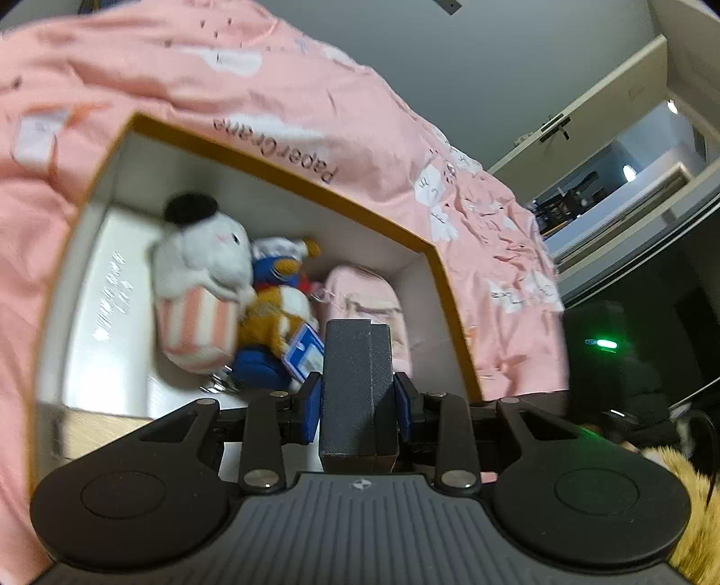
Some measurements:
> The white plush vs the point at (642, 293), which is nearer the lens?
white plush
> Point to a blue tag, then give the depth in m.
(304, 356), 0.224 m
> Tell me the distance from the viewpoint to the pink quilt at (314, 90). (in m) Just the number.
0.408
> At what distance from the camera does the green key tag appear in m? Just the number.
Can't see any green key tag
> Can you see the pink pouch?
Yes
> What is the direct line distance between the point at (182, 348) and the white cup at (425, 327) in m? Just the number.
White cup not found
